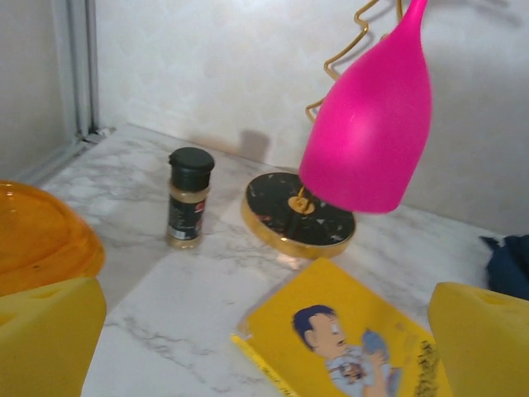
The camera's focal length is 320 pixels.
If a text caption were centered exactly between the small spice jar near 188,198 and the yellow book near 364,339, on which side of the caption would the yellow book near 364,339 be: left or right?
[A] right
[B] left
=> [A] right
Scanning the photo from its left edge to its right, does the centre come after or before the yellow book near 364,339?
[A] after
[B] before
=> [B] before
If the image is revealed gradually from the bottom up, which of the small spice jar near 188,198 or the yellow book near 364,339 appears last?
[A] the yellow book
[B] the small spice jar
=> [B] the small spice jar
